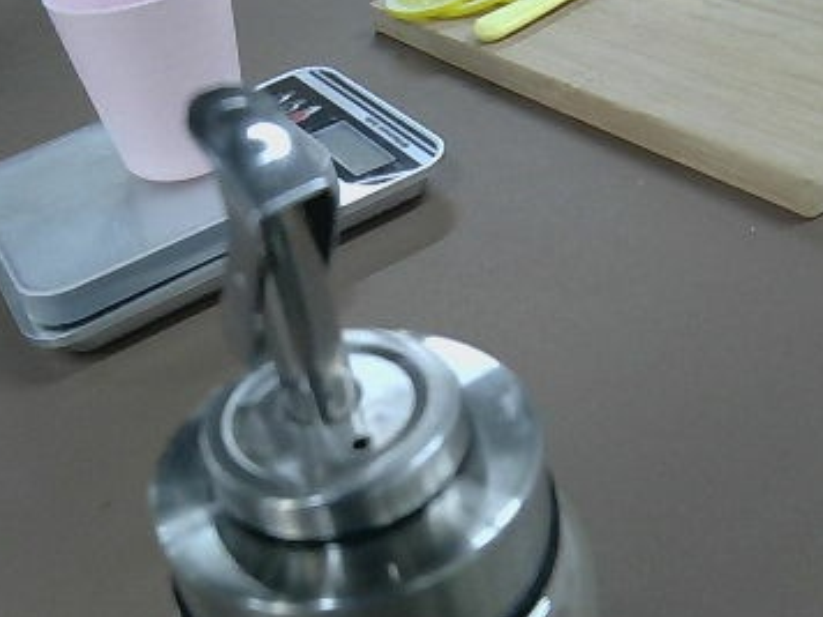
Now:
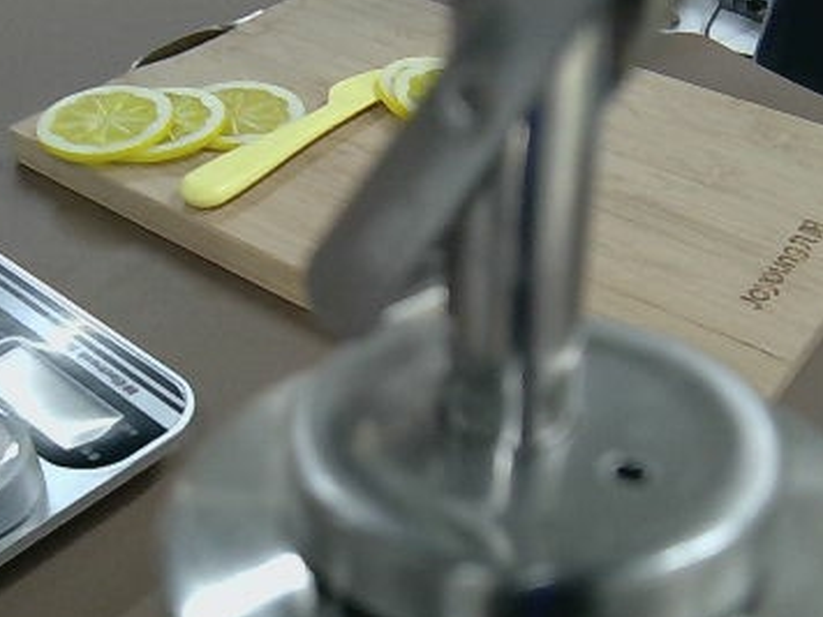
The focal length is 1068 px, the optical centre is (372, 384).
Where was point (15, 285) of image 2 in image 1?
[348, 92]
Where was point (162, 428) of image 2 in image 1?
[419, 164]
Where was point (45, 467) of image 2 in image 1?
[340, 184]
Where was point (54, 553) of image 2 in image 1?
[345, 242]
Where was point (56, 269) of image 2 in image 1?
[386, 92]
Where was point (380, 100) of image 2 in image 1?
out of view
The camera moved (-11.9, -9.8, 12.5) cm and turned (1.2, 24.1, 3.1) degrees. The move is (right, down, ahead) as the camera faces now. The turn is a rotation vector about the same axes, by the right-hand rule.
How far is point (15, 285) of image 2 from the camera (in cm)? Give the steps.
Match in image 1: (348, 92)
Lens distortion: small
With the camera's turn undone = (348, 92) rotated by (-1.2, -24.1, -3.1) degrees = (-151, 101)
Shift in y = 101 - 285 = -184 px
Pixels from centre = 101 - 384 = -283 px
Depth = (focal length * move down - pixels from centre * move ahead) / shift = (1068 * (-9.8) - (-283) * 12.5) / (-184) = (-10466.4 - (-3537.5)) / (-184) = -6928.9 / (-184) = 37.7 cm
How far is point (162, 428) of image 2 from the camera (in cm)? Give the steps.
Match in image 1: (419, 164)
Lens distortion: small
With the camera's turn undone = (419, 164) rotated by (-1.2, -24.1, -3.1) degrees = (-62, 182)
Shift in y = 182 - 428 = -246 px
Pixels from centre = 182 - 384 = -202 px
Depth = (focal length * move down - pixels from centre * move ahead) / shift = (1068 * (-9.8) - (-202) * 12.5) / (-246) = (-10466.4 - (-2525)) / (-246) = -7941.4 / (-246) = 32.3 cm
